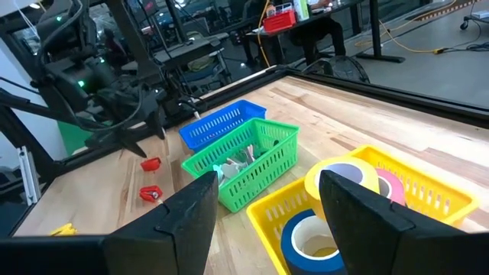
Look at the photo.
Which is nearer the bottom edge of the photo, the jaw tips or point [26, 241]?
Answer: Point [26, 241] is nearer the bottom of the photo than the jaw tips.
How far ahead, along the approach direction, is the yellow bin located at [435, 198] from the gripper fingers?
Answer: I'd say 8.0 cm.
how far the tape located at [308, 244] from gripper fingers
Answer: 13.5 cm in a straight line.
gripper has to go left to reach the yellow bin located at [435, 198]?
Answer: no
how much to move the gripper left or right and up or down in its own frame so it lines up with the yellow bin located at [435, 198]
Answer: Move 14.7 cm right and 6.5 cm down.
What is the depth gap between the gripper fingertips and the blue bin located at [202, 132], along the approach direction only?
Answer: I'd say 39.1 cm.
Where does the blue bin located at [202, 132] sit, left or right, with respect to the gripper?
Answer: Confirmed: left.
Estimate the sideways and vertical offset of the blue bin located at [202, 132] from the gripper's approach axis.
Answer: It's 10.8 cm left and 11.5 cm down.
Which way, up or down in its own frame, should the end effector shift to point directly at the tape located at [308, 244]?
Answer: Move the gripper down.
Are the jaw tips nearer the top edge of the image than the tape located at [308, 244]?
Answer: Yes.
